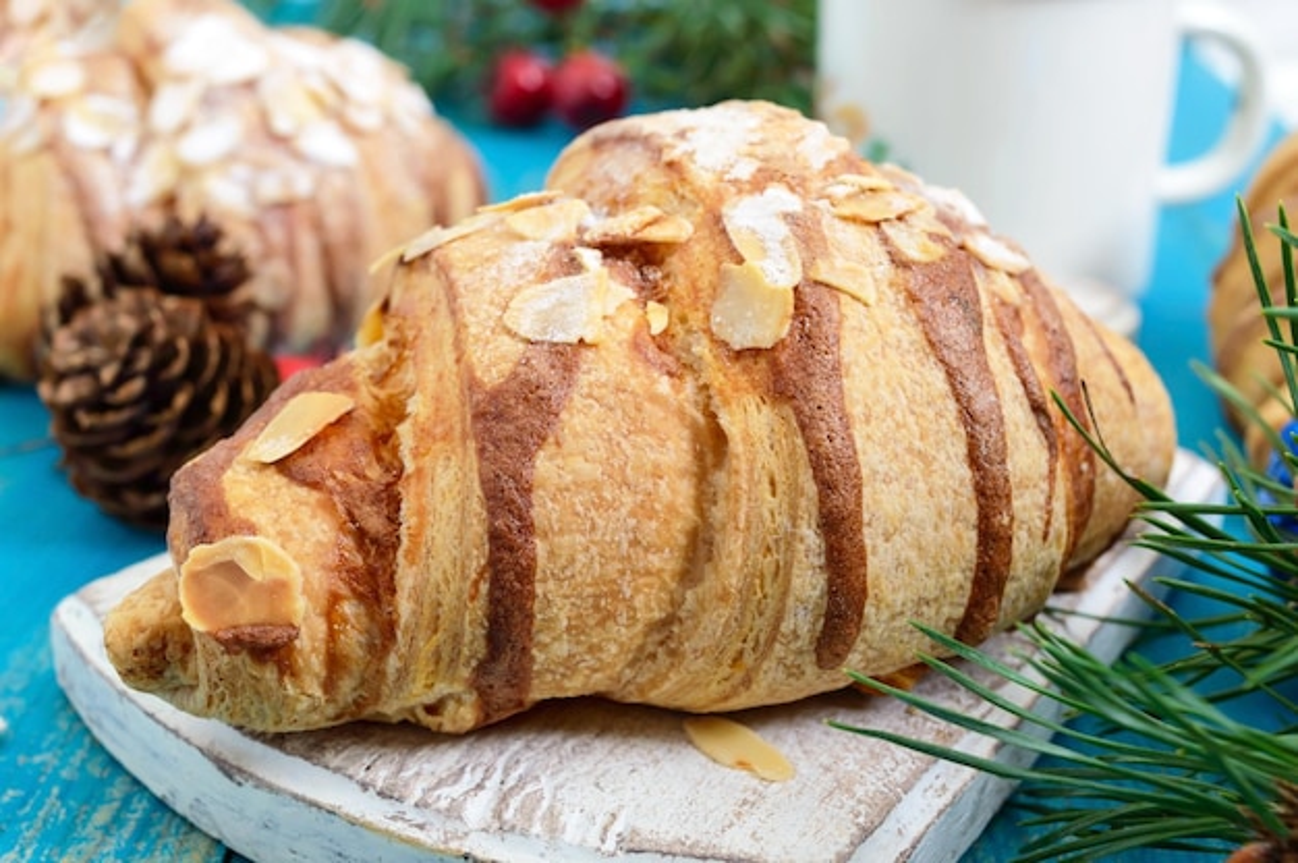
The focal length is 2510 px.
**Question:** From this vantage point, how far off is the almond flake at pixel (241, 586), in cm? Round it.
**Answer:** 30 centimetres

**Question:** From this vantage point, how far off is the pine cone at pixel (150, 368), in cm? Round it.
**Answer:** 40 centimetres

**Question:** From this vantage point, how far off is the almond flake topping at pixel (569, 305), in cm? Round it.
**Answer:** 31 centimetres

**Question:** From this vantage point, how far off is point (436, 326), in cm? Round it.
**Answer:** 32 centimetres

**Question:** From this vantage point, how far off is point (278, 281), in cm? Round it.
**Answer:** 46 centimetres

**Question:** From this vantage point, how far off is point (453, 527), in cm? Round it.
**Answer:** 30 centimetres

